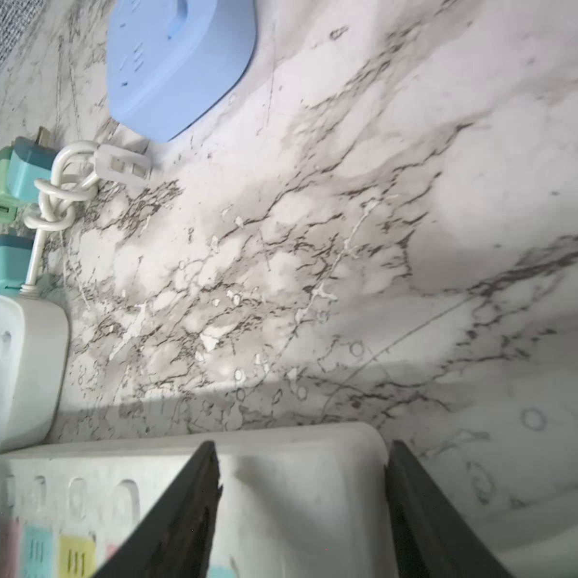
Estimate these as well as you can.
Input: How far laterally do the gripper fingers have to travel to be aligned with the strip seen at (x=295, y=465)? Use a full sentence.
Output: Lining my fingers up with the strip seen at (x=295, y=465) takes a sideways move of 0.3cm to the left.
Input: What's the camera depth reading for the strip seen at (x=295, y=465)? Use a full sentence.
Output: From the viewpoint of this photo, the strip seen at (x=295, y=465) is 8.8cm away.
